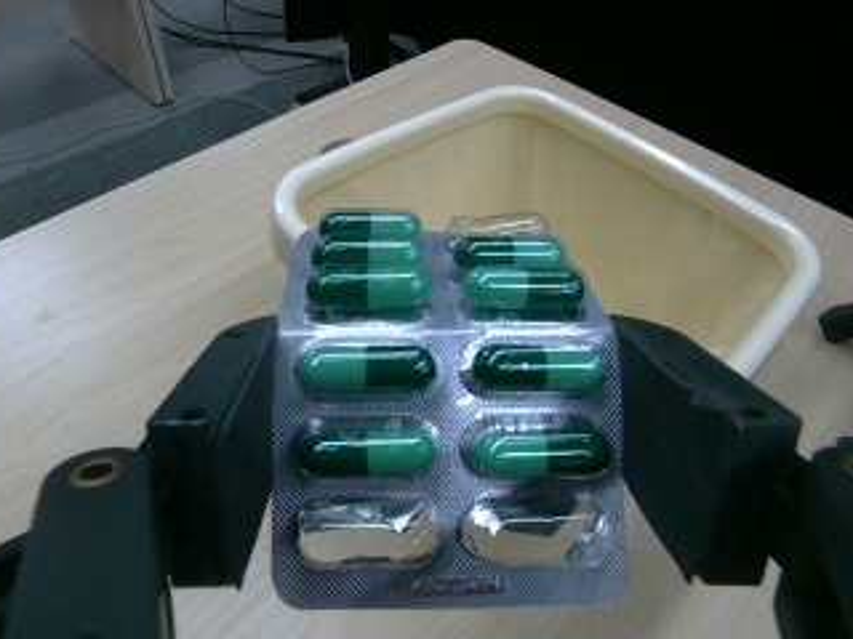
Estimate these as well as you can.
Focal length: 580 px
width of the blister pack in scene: 5.4 centimeters
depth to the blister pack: 8.8 centimeters
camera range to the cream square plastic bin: 25.2 centimeters
